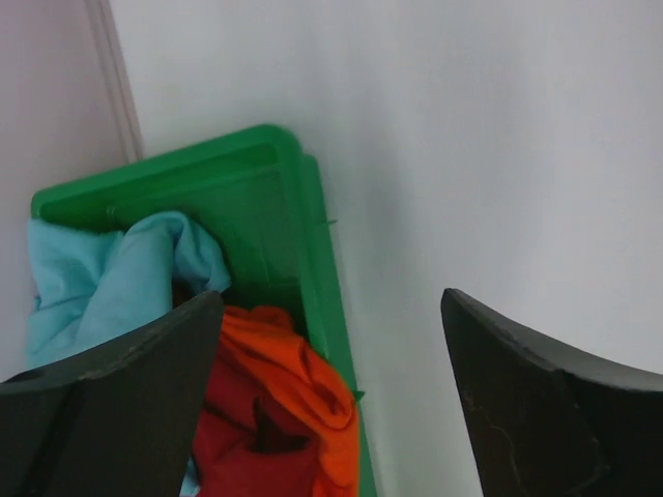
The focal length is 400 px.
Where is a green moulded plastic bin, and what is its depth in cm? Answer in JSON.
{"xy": [208, 155], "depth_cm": 26.3}
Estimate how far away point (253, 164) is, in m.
0.280
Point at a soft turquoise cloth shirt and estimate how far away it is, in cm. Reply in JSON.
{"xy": [115, 281], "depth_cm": 26.5}
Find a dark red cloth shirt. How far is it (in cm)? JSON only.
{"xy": [233, 440], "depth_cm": 24.4}
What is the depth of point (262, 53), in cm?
28.2
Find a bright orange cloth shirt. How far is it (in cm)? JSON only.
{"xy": [306, 378], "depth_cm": 23.1}
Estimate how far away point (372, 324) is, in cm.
28.5
